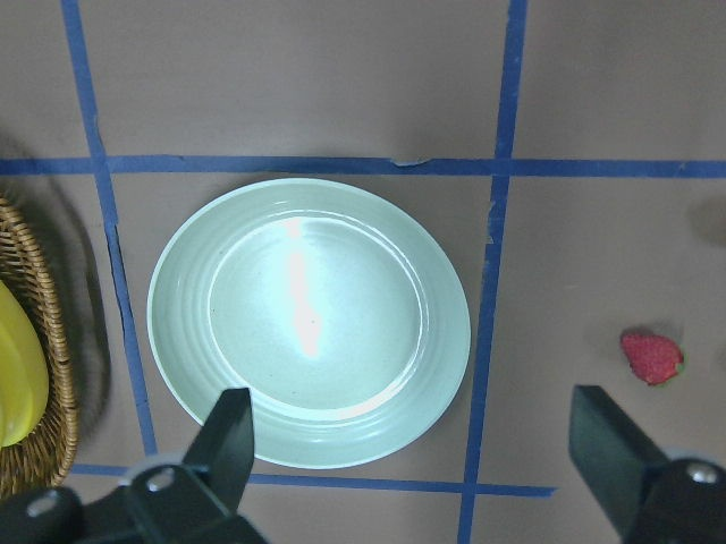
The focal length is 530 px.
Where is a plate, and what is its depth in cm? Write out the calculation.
Location: (301, 291)
Edges: (171, 239), (448, 404)
Size in pixels = √((448 − 171)² + (404 − 239)²) = 322 px
Physical size ≈ 19.4 cm
Distance = focal length × physical size ÷ size in pixels = 530 × 19.4 ÷ 322 = 31.9 cm
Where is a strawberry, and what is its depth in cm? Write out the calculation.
Location: (653, 356)
Edges: (652, 333), (652, 384)
Size in pixels = 384 − 333 = 51 px
Physical size ≈ 3.1 cm
Distance = focal length × physical size ÷ size in pixels = 530 × 3.1 ÷ 51 = 32.2 cm
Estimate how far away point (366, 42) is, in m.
0.283
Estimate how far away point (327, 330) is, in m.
0.341
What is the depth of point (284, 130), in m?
0.302
